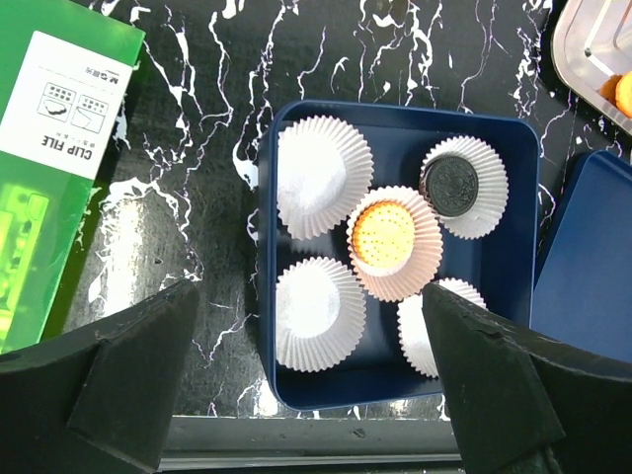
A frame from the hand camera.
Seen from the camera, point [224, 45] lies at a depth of 25.6 cm.
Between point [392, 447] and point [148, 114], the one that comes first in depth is point [148, 114].
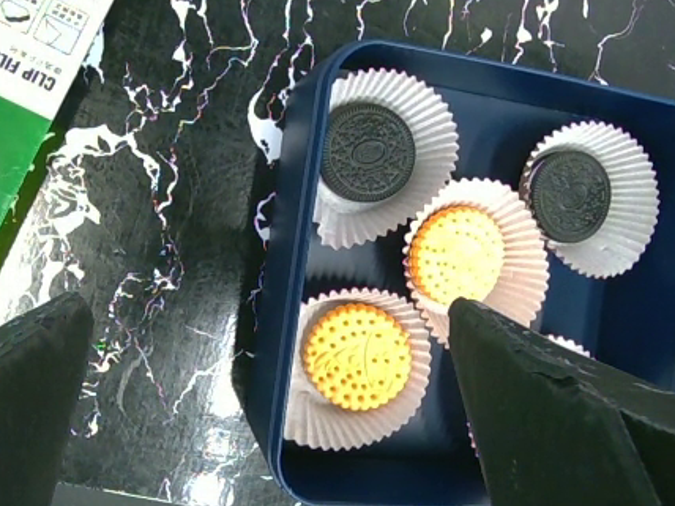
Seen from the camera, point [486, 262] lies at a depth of 30.3 cm.
